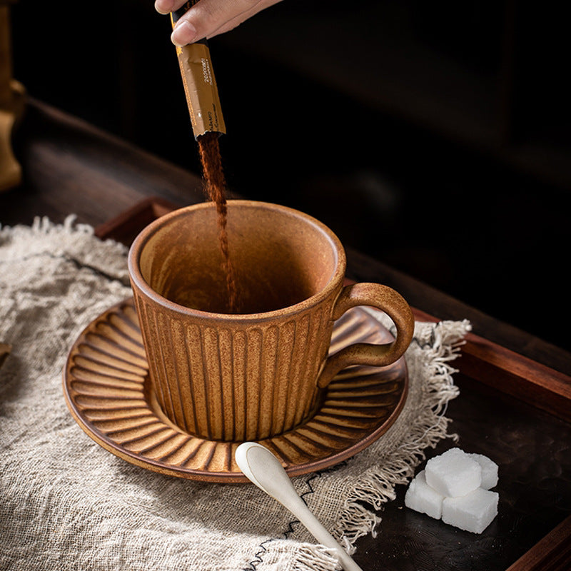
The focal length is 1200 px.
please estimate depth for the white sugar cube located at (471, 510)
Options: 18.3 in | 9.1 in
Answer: 18.3 in
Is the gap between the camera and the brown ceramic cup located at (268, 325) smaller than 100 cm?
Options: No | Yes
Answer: Yes
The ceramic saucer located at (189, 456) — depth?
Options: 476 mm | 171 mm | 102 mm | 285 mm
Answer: 476 mm
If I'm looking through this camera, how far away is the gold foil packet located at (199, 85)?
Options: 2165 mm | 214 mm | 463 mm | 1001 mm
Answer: 463 mm
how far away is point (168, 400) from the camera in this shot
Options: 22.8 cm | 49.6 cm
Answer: 49.6 cm
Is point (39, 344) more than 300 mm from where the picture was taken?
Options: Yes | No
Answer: Yes
